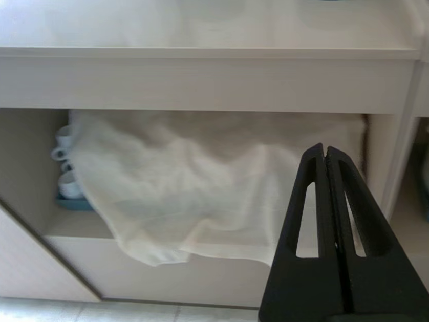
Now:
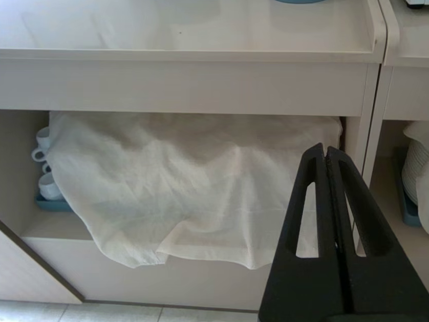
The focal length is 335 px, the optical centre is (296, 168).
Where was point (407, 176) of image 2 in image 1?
[428, 174]
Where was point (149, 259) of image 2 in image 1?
[171, 257]
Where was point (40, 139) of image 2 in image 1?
[60, 138]
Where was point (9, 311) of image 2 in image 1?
[28, 309]
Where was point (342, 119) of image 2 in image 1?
[366, 116]
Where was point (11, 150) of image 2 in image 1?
[32, 149]
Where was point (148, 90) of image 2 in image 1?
[182, 88]
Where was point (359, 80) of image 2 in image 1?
[396, 76]
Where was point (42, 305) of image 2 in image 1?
[60, 303]
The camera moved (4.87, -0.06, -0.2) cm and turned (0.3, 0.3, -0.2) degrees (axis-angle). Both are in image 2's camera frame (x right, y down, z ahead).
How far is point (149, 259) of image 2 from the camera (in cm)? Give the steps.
Same point in image 1: (171, 257)
Lens distortion: small
Corrected for the turn = (171, 257) rotated by (-0.3, -0.3, 0.2) degrees = (169, 259)
Shift in x = 169 - 149 = 20 px
Pixels from centre = 169 - 296 = -127 px
Depth = (focal length * move right - pixels from centre * move ahead) / shift = (335 * 4.87 - (-127) * (-0.2)) / 20 = (1631.45 - 25.4) / 20 = 1606.05 / 20 = 80.3 cm
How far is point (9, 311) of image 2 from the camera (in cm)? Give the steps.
Same point in image 1: (28, 309)
Lens distortion: too large to triangulate
Depth: about 109.1 cm
